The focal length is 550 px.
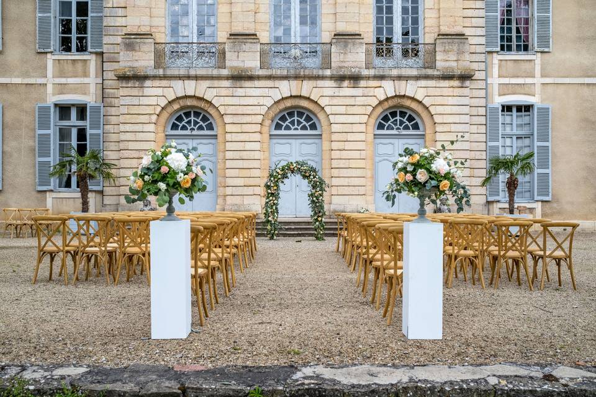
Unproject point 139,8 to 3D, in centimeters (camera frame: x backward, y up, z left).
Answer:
(-1292, 447, 374)

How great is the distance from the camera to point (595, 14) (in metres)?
13.3

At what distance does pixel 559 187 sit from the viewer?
1328 centimetres

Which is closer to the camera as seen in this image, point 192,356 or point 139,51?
point 192,356

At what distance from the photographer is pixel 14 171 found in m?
13.0

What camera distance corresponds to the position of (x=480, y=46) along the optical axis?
43.1 ft

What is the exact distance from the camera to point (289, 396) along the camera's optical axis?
2781mm

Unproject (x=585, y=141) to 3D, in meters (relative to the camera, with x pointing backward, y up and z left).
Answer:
(-13.23, 1.39, -6.94)

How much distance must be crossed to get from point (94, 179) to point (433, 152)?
10.4 m

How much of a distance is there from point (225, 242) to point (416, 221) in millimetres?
2922

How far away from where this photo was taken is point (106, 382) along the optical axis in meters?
2.85

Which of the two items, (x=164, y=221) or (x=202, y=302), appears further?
(x=202, y=302)

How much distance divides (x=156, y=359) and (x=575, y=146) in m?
12.7

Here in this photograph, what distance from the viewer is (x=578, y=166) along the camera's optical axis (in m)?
13.2

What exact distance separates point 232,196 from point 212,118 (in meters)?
1.97

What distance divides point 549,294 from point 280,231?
7068mm

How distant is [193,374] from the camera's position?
294cm

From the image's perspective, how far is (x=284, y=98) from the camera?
13.1 metres

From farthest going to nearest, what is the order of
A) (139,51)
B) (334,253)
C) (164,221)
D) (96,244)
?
(139,51) → (334,253) → (96,244) → (164,221)

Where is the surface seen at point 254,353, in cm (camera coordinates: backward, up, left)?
(-339, -96, 27)

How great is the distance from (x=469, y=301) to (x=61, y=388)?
11.9ft

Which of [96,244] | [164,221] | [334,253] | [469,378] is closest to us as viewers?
[469,378]
